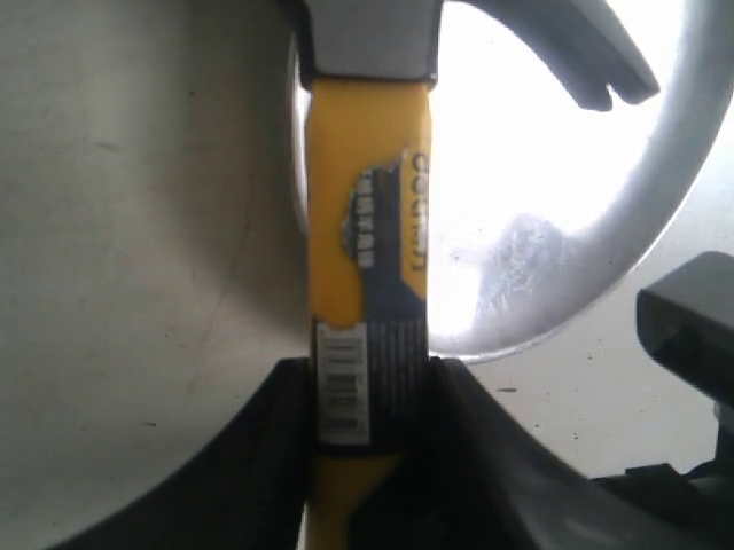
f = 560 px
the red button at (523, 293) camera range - No red button visible
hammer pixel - (367, 229)
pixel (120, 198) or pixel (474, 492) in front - Pixel (474, 492)
